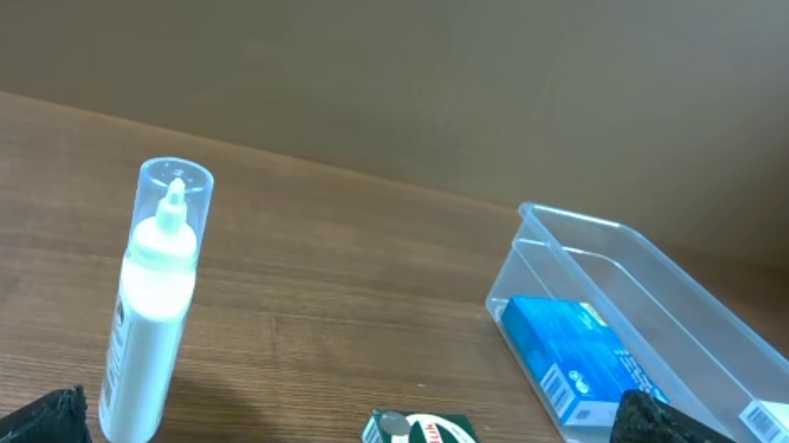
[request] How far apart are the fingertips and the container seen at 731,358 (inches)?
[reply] 15.8 inches.
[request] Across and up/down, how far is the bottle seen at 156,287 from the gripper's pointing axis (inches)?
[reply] Left: 3.1 inches and down: 1.8 inches.
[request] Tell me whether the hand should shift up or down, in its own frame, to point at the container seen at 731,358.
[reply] Down.
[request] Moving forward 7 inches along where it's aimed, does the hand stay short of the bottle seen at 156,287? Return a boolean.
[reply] False
